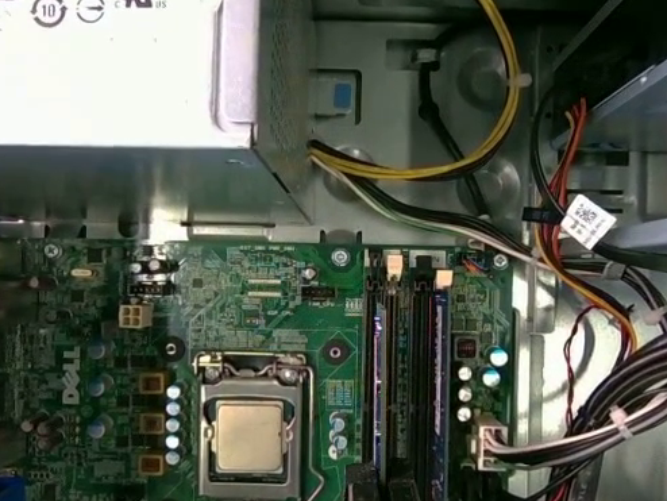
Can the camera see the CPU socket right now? Yes
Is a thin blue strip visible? Yes
